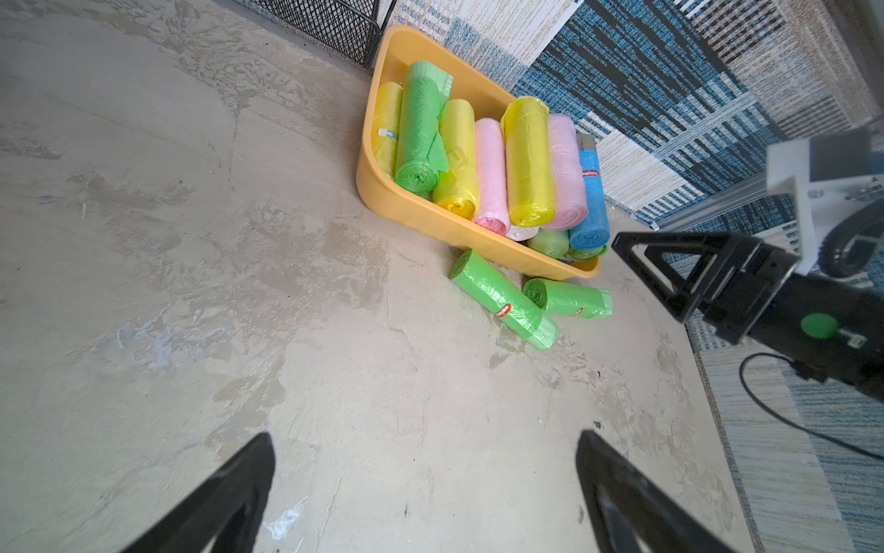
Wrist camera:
Q1. In the gripper's frame of reference, is the yellow roll at (526,116) up or down from the jaws' axis, and how much?
A. down: 74 mm
B. up: 74 mm
A1. B. up: 74 mm

Q2. Camera view: the blue roll at (590,235) left or right of the gripper?
A. right
B. left
A2. A. right

Q3. quick check: the yellow roll at (526,116) left or right of the tool tip
A. right
B. left
A3. A. right

Q4. Lateral shift needed to align the end effector with the pink roll at (492,215)?
A. left: 66 mm
B. right: 66 mm
A4. B. right: 66 mm

